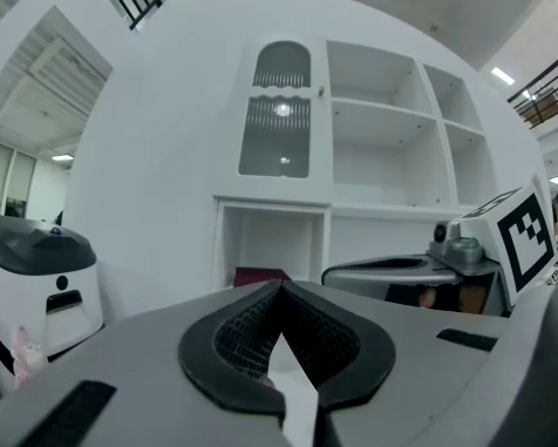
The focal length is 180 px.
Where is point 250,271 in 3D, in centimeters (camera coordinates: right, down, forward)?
(-8.6, 14.6, 53.2)

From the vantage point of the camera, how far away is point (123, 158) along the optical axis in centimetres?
74.1

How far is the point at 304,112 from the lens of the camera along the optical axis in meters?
0.42

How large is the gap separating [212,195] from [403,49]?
1.43 meters

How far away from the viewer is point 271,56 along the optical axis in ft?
1.43

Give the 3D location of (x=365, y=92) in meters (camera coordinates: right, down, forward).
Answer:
(0.418, -0.607, 0.650)

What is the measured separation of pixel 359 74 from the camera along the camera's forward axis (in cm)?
56.6

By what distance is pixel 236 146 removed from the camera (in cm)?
42.3

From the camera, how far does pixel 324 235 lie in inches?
16.57

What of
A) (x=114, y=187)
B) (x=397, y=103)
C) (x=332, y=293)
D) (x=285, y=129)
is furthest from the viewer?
(x=114, y=187)

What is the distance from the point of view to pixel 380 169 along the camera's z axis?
2.133 feet

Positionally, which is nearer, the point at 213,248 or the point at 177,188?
the point at 213,248

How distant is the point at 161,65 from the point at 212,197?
1198 mm

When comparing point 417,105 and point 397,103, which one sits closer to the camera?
point 417,105

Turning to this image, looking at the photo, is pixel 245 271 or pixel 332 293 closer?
pixel 332 293

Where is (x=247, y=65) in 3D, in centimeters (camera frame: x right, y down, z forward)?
(-10.1, -51.1, 43.3)

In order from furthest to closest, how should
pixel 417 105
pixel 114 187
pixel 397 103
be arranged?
1. pixel 114 187
2. pixel 397 103
3. pixel 417 105

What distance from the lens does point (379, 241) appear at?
2.133 ft

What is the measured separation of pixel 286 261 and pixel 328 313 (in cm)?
58.2

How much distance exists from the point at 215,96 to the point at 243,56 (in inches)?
13.76

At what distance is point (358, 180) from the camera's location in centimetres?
65.5

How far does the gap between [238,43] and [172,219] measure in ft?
3.55

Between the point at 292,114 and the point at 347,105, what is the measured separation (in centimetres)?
17.8
